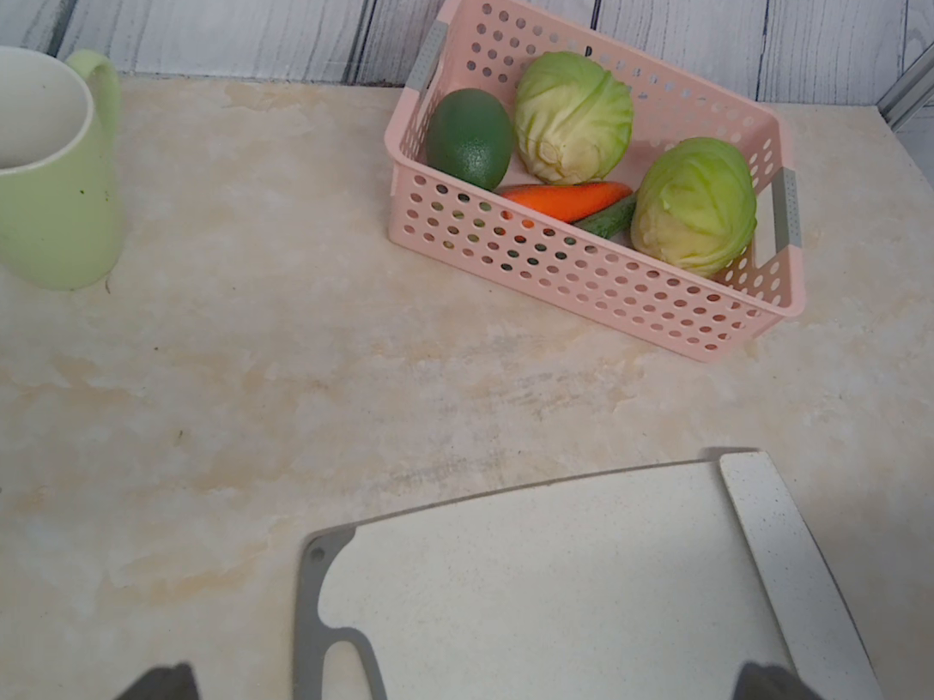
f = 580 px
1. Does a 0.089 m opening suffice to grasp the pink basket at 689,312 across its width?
No.
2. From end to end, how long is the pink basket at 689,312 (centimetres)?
29
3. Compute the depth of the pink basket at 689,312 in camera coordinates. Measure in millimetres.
391
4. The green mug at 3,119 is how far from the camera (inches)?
12
